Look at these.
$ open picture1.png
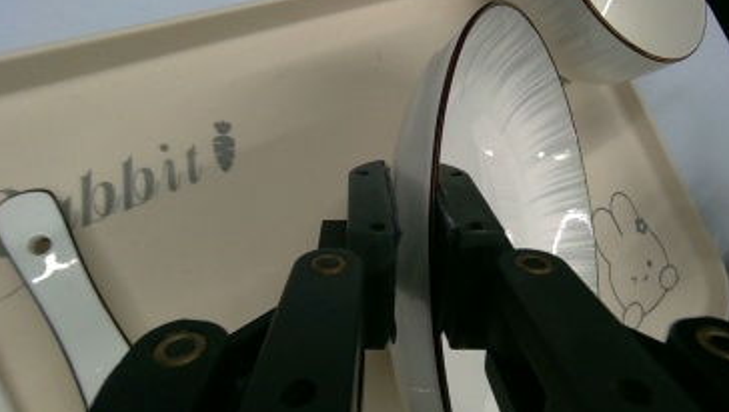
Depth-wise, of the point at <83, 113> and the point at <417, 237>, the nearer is the point at <417, 237>.
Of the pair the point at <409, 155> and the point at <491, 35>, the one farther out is the point at <491, 35>.
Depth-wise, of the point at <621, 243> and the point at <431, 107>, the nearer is the point at <431, 107>.
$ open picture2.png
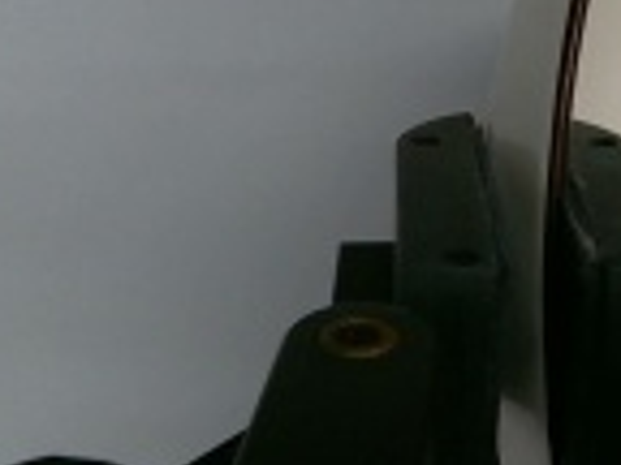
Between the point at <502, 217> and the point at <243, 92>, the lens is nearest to the point at <502, 217>.
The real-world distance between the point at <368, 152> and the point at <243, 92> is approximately 1.0 inches.
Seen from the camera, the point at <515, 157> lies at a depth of 3.9 inches.
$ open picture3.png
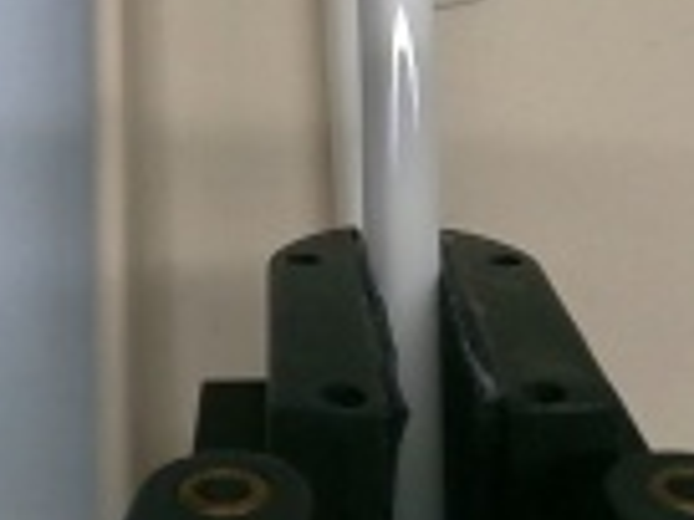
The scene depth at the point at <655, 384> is 5.1 inches.
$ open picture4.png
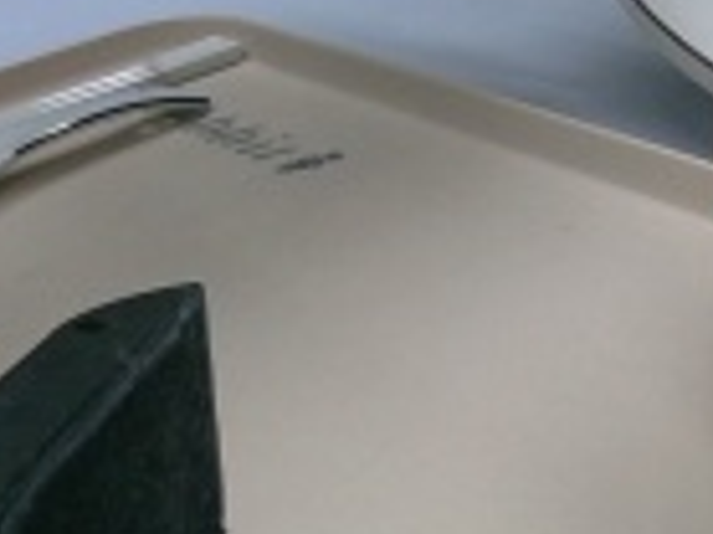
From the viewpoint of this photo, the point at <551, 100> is 14.6 inches away.
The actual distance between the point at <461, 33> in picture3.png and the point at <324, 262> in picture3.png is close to 2.1 inches.
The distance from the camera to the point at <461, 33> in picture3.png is 5.8 inches.
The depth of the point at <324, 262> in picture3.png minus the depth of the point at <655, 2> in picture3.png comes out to -2.1 inches.
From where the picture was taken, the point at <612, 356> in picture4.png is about 9.4 inches away.
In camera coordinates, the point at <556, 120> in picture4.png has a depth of 12.4 inches.
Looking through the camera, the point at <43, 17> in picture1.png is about 6.1 inches away.
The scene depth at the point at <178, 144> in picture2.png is 6.7 inches.
